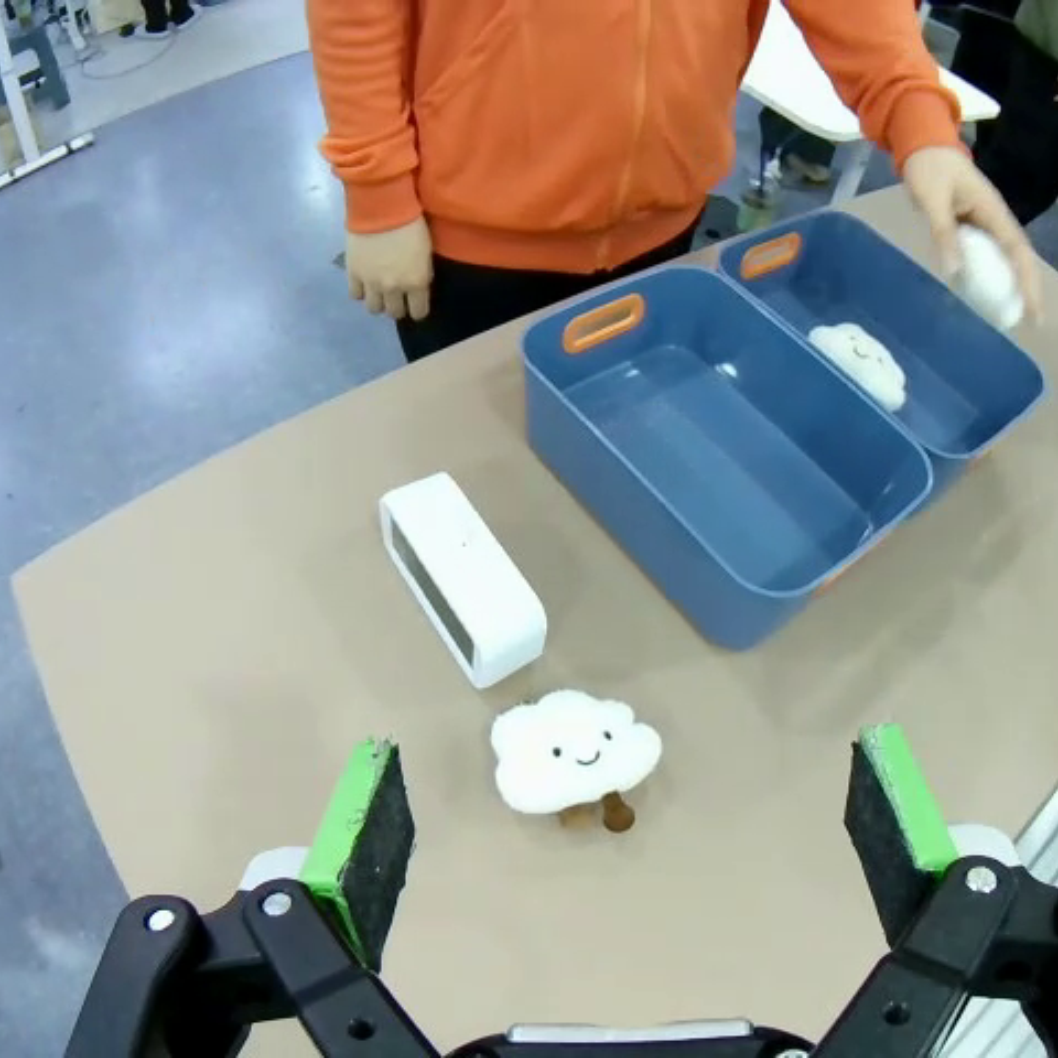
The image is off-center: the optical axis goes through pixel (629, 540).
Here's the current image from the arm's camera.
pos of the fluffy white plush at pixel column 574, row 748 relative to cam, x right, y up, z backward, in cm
(-3.2, -12.0, -45.1)
